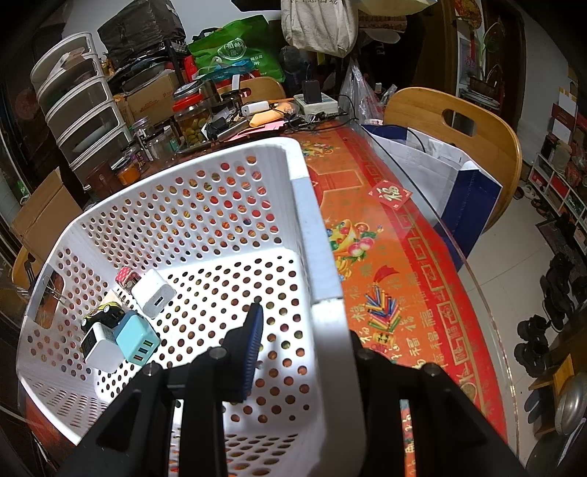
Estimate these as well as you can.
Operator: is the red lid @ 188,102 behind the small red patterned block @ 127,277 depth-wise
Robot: Yes
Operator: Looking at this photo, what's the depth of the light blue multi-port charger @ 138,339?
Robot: 170 mm
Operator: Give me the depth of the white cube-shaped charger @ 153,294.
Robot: 205 mm
